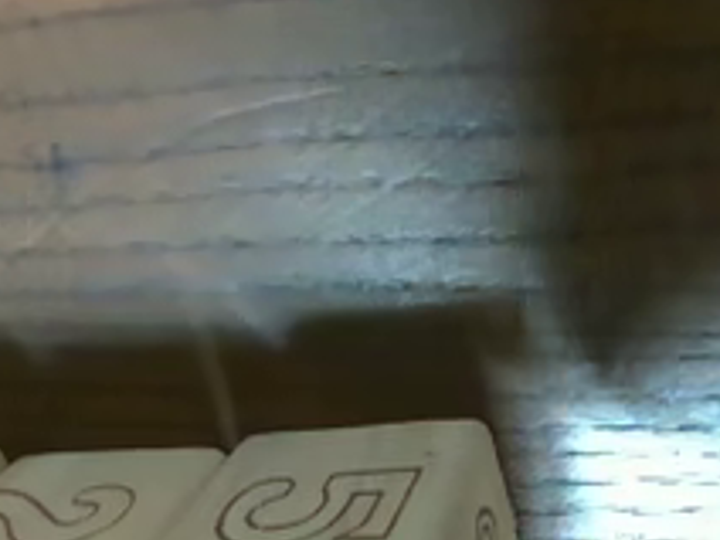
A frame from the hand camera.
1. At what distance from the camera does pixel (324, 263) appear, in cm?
12 cm
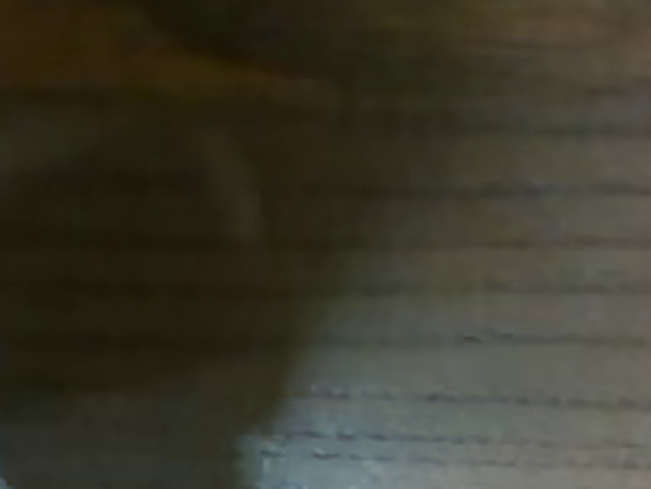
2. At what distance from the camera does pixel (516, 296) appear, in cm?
11 cm
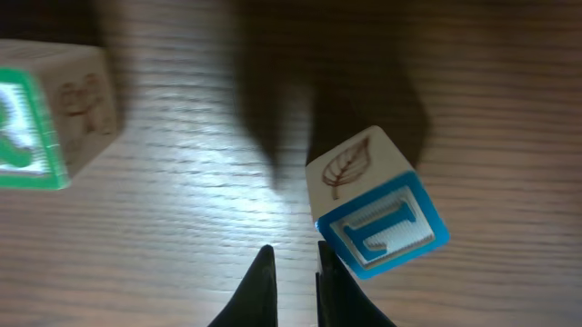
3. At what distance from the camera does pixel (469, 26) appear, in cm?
9 cm
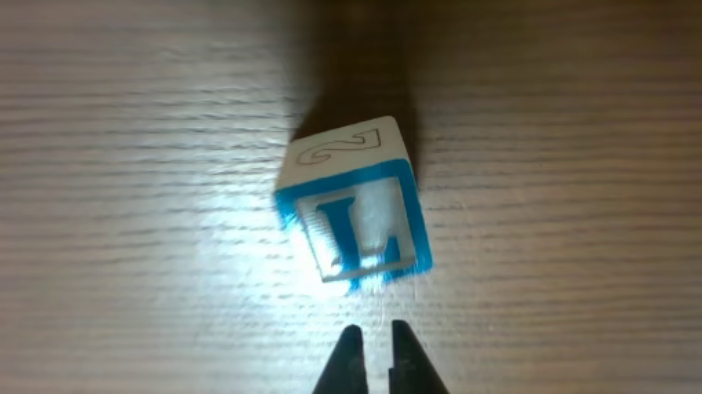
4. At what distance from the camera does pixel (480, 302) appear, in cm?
15 cm
